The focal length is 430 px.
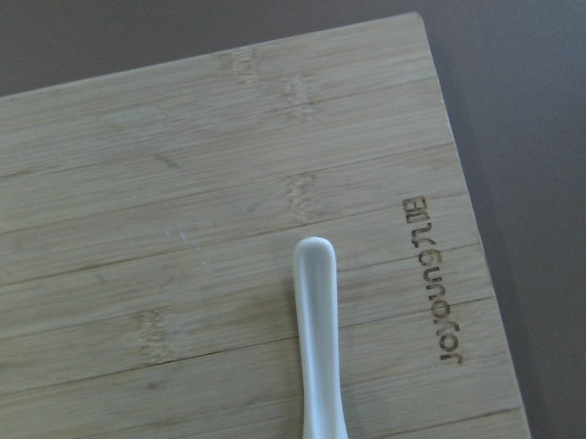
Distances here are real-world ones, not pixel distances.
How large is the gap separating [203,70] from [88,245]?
9.7 cm

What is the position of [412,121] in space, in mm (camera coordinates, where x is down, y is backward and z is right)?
(-47, -196, 55)

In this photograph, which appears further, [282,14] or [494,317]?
[282,14]

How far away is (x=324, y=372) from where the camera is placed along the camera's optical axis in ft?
0.57

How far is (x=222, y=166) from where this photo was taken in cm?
19.5

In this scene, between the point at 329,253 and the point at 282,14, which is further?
the point at 282,14

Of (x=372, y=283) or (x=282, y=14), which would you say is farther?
(x=282, y=14)

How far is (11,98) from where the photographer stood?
0.661ft

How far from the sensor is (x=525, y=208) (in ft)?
0.64

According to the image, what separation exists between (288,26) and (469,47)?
8.8 cm

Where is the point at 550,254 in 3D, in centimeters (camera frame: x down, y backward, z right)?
(1.5, -19.3, 11.7)

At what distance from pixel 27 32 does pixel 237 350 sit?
0.604 ft

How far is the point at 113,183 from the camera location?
0.642 feet

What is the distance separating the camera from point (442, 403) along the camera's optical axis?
0.18m

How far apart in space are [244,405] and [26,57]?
194 mm

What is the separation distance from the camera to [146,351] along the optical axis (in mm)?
185

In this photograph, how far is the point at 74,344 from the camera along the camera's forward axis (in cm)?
18.7

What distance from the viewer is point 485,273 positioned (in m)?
0.19

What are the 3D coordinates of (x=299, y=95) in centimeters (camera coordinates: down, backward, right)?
(-5.9, -19.9, 0.3)

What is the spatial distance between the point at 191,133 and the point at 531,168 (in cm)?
15.9

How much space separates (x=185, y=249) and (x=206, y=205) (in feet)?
0.07
